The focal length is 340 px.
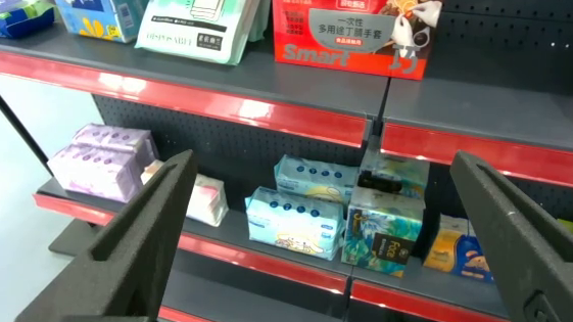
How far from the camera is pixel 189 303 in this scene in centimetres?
101.5

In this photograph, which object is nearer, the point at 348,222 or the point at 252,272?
the point at 348,222

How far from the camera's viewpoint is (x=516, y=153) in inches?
15.60

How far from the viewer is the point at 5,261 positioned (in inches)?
50.01

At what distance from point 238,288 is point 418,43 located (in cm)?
87.1

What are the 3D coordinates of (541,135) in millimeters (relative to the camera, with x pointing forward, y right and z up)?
(400, 315, 32)

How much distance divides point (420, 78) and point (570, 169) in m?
0.229

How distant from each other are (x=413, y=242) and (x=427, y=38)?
14.19 inches

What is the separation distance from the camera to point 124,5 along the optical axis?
0.577 meters

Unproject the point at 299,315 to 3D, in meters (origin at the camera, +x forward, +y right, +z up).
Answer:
(0.981, 0.039, -0.463)

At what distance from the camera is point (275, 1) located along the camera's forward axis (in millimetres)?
495

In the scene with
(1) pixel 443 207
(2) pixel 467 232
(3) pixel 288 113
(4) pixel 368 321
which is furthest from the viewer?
(4) pixel 368 321

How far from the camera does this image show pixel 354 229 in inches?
25.12

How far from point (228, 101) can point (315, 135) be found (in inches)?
5.21

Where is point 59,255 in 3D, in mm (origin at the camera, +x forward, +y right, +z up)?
(1278, -858, -357)

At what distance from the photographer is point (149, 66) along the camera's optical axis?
1.708 ft

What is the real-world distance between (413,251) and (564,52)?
48.1cm

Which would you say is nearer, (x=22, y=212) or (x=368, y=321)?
(x=368, y=321)

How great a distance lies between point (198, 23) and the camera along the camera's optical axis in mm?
533

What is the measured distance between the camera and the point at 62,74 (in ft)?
1.804

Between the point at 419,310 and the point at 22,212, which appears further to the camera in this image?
the point at 22,212

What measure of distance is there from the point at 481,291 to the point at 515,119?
0.437 m

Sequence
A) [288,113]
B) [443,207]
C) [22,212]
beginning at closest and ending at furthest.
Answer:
[288,113] → [443,207] → [22,212]
